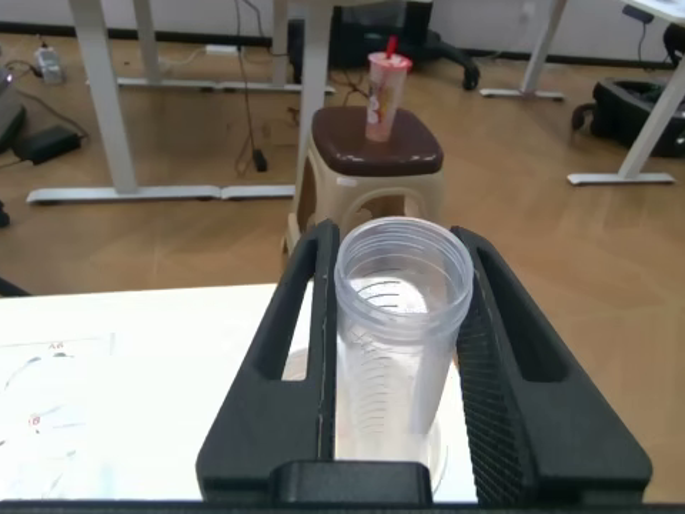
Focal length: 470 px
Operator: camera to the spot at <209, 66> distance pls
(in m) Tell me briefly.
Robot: The camera is 2.52 m from the spot at <209, 66>.
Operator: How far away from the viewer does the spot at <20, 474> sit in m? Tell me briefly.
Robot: The depth is 0.23 m.
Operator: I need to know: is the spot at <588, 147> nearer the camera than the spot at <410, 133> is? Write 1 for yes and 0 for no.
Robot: 0
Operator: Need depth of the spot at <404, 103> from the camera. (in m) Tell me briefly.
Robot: The depth is 2.40 m.
